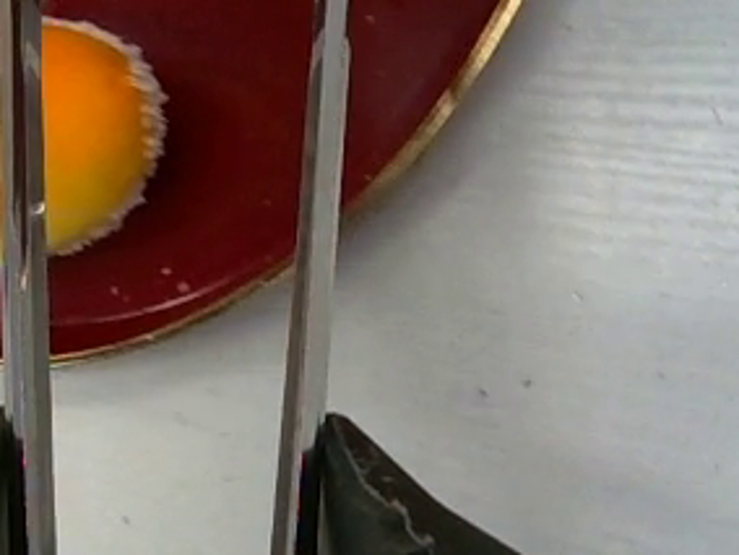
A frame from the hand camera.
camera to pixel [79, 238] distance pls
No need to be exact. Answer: The z-distance from the camera to pixel [79, 238] is 239 mm.
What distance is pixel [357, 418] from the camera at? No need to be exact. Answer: In camera coordinates, pixel [357, 418] has a depth of 256 mm.
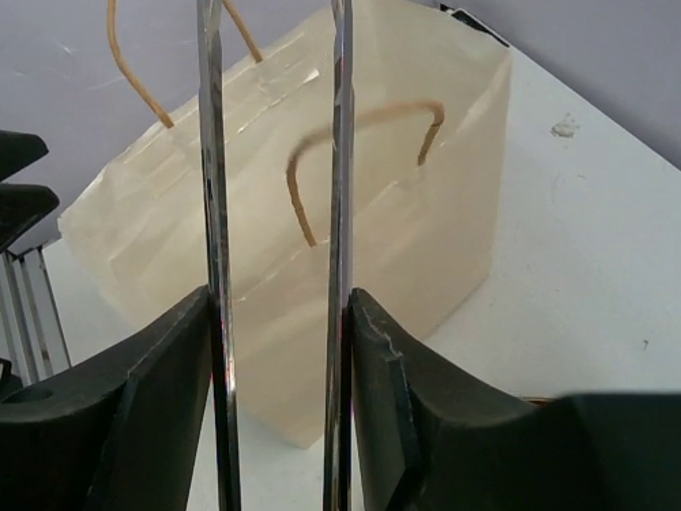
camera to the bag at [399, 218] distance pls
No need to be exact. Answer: The z-distance from the camera to the bag at [399, 218] is 321 mm.
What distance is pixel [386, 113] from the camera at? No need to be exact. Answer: In camera coordinates, pixel [386, 113] has a depth of 422 mm.
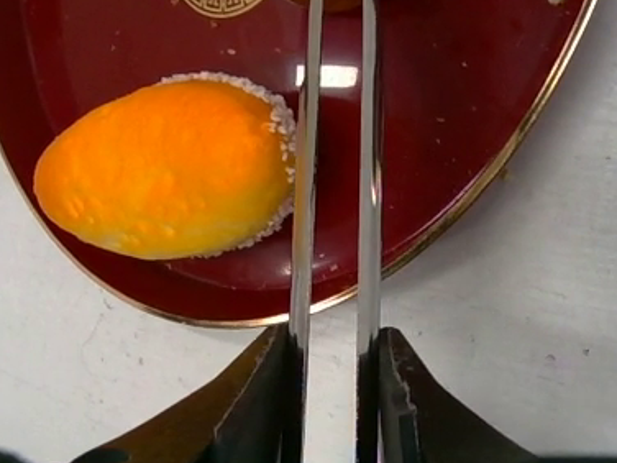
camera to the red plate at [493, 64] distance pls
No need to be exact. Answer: The z-distance from the camera to the red plate at [493, 64] is 190 mm.
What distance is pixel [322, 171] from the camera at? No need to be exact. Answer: In camera coordinates, pixel [322, 171] has a depth of 230 mm.
